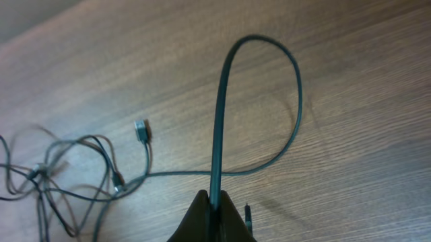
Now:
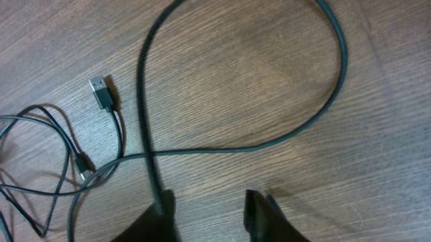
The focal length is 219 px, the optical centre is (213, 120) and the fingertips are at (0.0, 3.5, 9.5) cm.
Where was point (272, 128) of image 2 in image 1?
[252, 162]
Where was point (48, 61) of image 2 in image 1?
[105, 106]
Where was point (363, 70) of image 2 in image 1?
[308, 130]
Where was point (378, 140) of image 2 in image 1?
[319, 174]
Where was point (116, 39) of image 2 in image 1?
[155, 97]
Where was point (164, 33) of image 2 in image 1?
[187, 96]
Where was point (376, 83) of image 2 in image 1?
[316, 138]
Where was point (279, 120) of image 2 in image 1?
[257, 157]
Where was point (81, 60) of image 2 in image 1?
[129, 108]
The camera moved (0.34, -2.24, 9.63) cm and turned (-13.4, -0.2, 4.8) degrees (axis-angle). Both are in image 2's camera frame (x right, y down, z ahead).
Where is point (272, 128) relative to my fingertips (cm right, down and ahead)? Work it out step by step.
Same point in image 1: (252, 162)
Lens distortion: small
Corrected for the turn = (252, 162) rotated by (13.4, 0.2, -4.8) degrees = (253, 107)
Shift in y = 107 - 128 = -21 px
Pixels from centre = 107 - 120 = -13 px
Depth = (focal length * move down - pixels from centre * move ahead) / shift = (219 * (-2.24) - (-13) * 9.63) / (-21) = (-490.56 - (-125.19)) / (-21) = -365.37 / (-21) = 17.4 cm
Right of the camera = (x - centre x) * depth / focal length = (272 - 213) * 17.4 / 219 = 4.7 cm
Down from the camera = (y - centre y) * depth / focal length = (128 - 120) * 17.4 / 219 = 0.6 cm
Offset = (right, down, depth) - fingertips = (4.7, 0.6, 17.4) - (0.0, 3.5, 9.5) = (4.7, -2.9, 7.9) cm
Between the fingers? no
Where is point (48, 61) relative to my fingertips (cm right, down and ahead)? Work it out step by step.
Same point in image 1: (105, 106)
Lens distortion: small
Corrected for the turn = (105, 106) rotated by (13.4, 0.2, -4.8) degrees = (99, 63)
Shift in x = 99 - 48 = 51 px
Pixels from centre = 99 - 213 = -114 px
Depth = (focal length * move right - pixels from centre * move ahead) / shift = (219 * 0.34 - (-114) * 9.63) / 51 = (74.46 - (-1097.82)) / 51 = 1172.28 / 51 = 23.0 cm
Right of the camera: about -17.6 cm
Down from the camera: about -6.3 cm
Offset = (right, down, depth) - fingertips = (-17.6, -6.3, 23.0) - (0.0, 3.5, 9.5) = (-17.6, -9.8, 13.5) cm
Between the fingers? no
